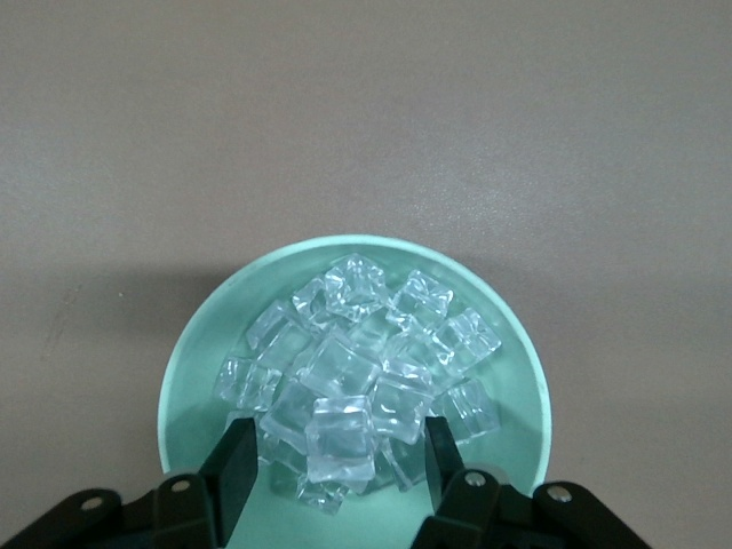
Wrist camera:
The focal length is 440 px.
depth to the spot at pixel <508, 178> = 20 cm
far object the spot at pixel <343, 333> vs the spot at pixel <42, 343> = the spot at pixel <42, 343>
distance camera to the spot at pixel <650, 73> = 19 cm
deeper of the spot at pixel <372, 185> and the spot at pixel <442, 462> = the spot at pixel <372, 185>
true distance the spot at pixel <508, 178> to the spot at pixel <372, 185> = 6 cm
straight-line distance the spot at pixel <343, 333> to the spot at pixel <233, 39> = 14 cm
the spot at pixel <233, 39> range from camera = 20 cm
